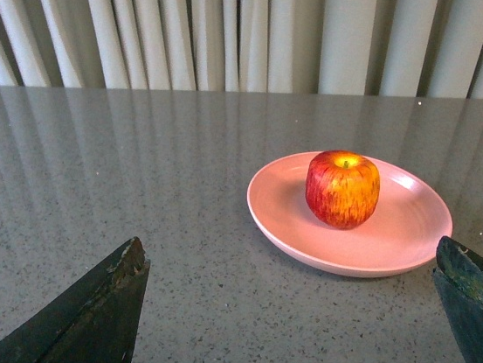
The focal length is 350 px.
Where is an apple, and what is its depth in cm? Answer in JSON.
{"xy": [343, 178], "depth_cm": 30.8}
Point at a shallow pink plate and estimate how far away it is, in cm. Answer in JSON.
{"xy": [396, 241], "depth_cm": 32.5}
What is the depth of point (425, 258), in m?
0.278
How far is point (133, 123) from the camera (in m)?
0.579
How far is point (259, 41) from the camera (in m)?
0.679
